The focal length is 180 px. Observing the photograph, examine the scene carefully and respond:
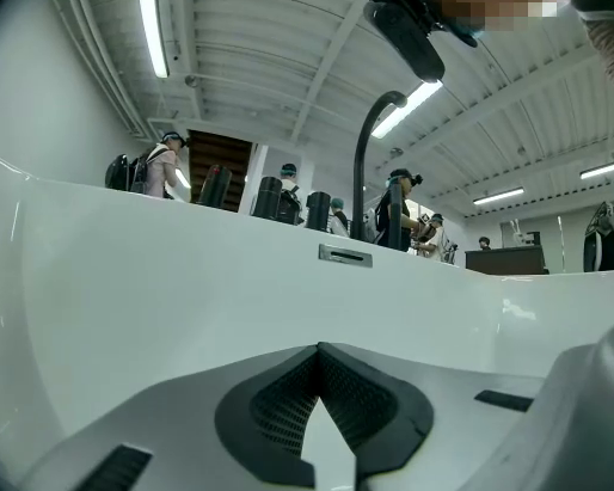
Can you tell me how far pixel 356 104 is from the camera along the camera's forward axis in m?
2.101

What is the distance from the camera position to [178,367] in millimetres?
193

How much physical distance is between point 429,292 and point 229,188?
4274 mm

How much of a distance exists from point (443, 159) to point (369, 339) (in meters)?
3.769

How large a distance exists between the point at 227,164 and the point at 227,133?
77.3cm

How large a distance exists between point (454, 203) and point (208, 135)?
5990 mm

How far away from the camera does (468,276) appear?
16.84 inches

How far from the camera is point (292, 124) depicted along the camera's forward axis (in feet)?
8.940

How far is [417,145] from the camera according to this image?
7.973 feet

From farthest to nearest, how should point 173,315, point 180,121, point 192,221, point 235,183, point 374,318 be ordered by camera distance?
1. point 235,183
2. point 180,121
3. point 374,318
4. point 192,221
5. point 173,315

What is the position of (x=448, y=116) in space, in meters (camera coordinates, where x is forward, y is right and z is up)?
(1.779, 1.930, 1.839)

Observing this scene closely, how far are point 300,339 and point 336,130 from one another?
3230mm

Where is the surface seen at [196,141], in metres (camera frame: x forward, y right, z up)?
(2.990, -2.168, 2.020)

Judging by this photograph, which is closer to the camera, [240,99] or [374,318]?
[374,318]

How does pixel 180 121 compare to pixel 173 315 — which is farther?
pixel 180 121

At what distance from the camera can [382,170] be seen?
336.7 cm

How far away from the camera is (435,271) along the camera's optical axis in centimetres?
37.6

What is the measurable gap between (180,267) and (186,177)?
558.1cm

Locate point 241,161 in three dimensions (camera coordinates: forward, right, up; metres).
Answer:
(3.429, -1.337, 1.702)

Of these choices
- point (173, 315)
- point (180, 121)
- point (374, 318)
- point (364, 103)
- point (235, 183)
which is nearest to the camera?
point (173, 315)

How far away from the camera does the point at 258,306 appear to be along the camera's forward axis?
0.247 meters

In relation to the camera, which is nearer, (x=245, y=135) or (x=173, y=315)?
(x=173, y=315)

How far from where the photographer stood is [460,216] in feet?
14.609
